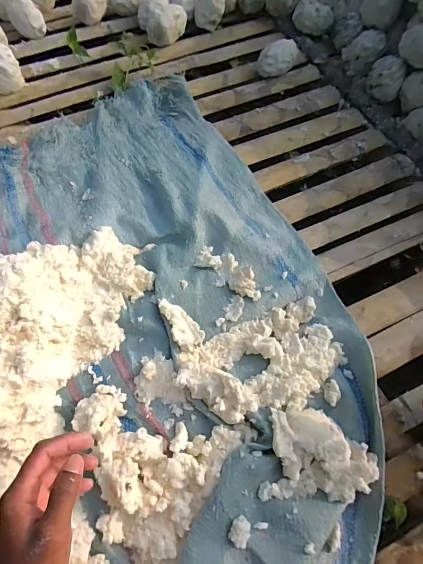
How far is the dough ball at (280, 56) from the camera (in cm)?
72.3
